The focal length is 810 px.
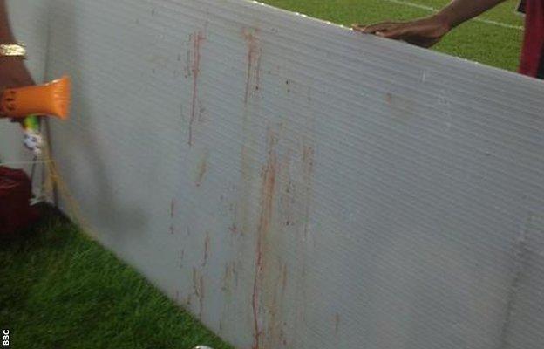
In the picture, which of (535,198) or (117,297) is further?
(117,297)

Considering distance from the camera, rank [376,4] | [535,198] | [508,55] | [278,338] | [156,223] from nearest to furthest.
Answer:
[535,198]
[278,338]
[156,223]
[508,55]
[376,4]

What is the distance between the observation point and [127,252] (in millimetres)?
3516

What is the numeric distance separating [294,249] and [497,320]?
786mm

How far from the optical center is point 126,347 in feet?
9.68

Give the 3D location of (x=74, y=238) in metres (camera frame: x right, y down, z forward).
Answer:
(-0.92, 0.30, 3.74)

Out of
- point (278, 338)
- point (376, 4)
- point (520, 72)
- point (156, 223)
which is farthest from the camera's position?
point (376, 4)

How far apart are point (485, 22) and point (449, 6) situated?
342 inches

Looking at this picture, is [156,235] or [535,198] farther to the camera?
[156,235]

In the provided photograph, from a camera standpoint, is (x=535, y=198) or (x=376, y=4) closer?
(x=535, y=198)

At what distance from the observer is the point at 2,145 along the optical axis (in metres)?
4.26

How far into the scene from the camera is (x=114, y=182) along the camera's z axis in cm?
348

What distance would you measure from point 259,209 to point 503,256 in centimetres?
97

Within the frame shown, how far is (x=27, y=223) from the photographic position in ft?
12.3

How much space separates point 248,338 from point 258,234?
0.41m

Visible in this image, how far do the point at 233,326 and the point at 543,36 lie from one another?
1472 mm

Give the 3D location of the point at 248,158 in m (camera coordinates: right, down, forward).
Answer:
(-0.08, -0.05, 2.67)

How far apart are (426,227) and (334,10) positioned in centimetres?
883

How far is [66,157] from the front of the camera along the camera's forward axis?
3764 mm

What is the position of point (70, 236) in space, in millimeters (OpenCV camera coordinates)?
(-942, 287, 3764)

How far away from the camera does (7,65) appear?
105 inches

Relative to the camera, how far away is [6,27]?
2.78 metres

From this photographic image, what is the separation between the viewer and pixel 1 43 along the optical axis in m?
2.72
